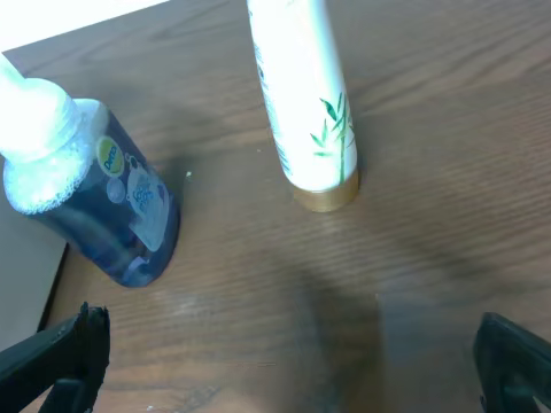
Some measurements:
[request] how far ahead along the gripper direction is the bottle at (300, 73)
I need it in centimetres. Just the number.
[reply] 11.0
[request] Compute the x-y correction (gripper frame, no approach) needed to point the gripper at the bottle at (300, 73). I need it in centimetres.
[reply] right 0.4 / up 5.5
